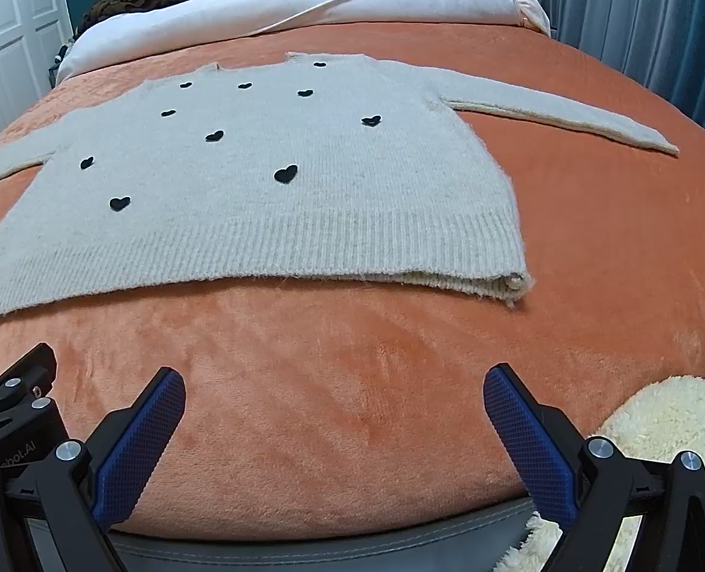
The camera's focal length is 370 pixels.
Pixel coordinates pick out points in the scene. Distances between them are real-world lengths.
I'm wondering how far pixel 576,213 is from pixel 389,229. 0.180 metres
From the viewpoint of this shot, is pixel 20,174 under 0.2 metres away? no
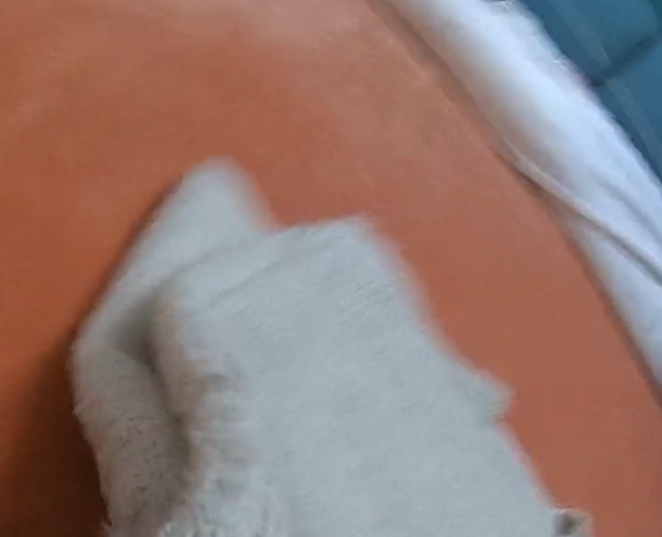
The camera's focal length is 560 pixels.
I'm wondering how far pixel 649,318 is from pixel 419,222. 1.074 metres
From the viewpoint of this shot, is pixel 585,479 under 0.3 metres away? no
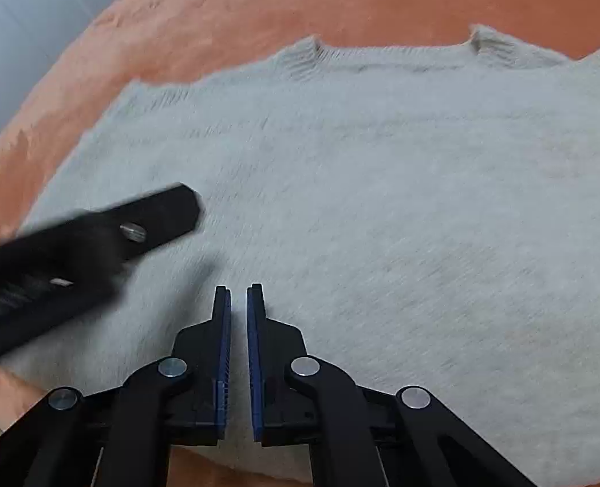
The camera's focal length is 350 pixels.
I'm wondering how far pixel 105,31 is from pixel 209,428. 0.692 metres
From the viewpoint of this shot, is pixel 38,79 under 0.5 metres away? no
